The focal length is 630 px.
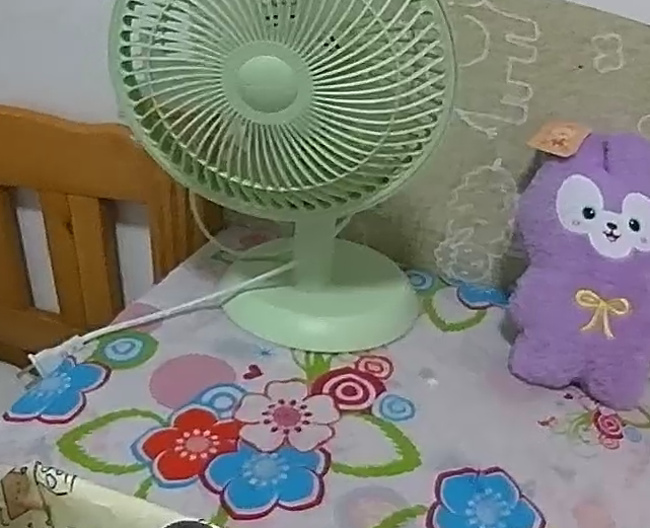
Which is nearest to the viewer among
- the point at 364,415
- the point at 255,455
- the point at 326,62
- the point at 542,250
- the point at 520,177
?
the point at 326,62

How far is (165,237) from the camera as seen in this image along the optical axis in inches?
25.83

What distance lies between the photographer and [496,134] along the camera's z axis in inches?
21.69

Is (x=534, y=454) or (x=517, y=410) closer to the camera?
(x=534, y=454)

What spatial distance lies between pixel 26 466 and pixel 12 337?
70.2cm

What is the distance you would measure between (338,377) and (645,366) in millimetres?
248

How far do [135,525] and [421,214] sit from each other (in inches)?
17.95

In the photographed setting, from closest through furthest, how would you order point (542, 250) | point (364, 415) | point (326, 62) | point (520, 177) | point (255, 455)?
point (326, 62), point (255, 455), point (364, 415), point (542, 250), point (520, 177)

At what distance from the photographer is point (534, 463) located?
39.2 cm

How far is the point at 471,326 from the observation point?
536 mm

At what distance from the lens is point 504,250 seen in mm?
591

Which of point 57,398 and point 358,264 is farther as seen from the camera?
point 358,264

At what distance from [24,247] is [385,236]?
19.63 inches

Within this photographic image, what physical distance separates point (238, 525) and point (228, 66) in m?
0.26

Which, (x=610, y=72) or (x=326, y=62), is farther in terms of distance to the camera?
(x=610, y=72)

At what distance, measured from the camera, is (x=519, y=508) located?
35.5cm

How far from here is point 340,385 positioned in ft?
1.46

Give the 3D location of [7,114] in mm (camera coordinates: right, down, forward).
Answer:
(-363, -195, 665)

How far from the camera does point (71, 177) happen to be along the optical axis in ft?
2.21

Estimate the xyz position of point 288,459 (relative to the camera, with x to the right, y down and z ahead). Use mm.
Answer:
(-21, 120, 373)

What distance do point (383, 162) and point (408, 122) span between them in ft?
0.10

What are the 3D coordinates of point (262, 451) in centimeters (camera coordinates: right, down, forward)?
(-3.8, 11.7, 37.6)

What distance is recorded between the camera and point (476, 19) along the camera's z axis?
1.683 feet
